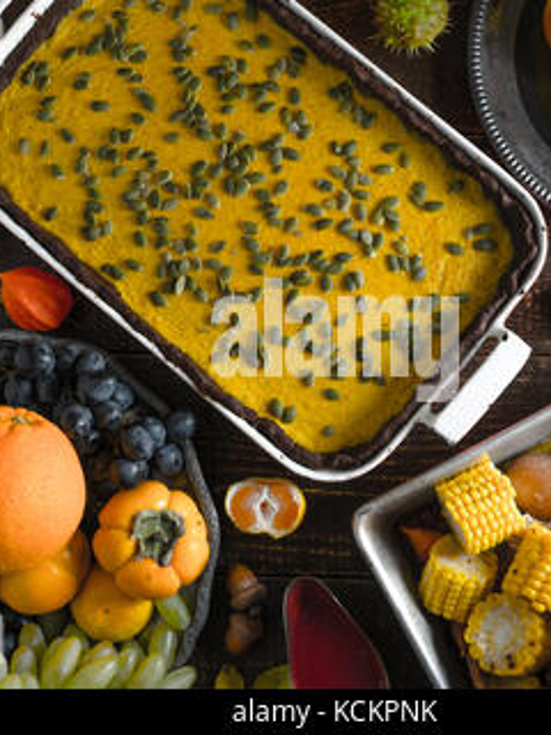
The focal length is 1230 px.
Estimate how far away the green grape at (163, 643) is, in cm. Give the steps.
Endpoints: (159, 623), (167, 669)
True size ~ 2.6 cm
Apparent size = sqrt((167 - 159)**2 + (669 - 623)**2) = 47 px
Distance from the camera = focal length * true size / apparent size = 1230 * 2.6 / 47 = 68.0 cm
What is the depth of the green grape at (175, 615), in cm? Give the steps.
Endpoints: (166, 597), (183, 631)
True size ~ 2.1 cm
Apparent size = sqrt((183 - 166)**2 + (631 - 597)**2) = 38 px
Distance from the camera = focal length * true size / apparent size = 1230 * 2.1 / 38 = 68.0 cm
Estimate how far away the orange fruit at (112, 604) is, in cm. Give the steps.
Endpoints: (78, 593), (141, 633)
True size ~ 4.2 cm
Apparent size = sqrt((141 - 78)**2 + (633 - 593)**2) = 75 px
Distance from the camera = focal length * true size / apparent size = 1230 * 4.2 / 75 = 68.9 cm
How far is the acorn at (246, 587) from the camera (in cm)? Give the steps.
Endpoints: (242, 564), (242, 611)
True size ~ 2.7 cm
Apparent size = 611 - 564 = 47 px
Distance from the camera = focal length * true size / apparent size = 1230 * 2.7 / 47 = 70.7 cm
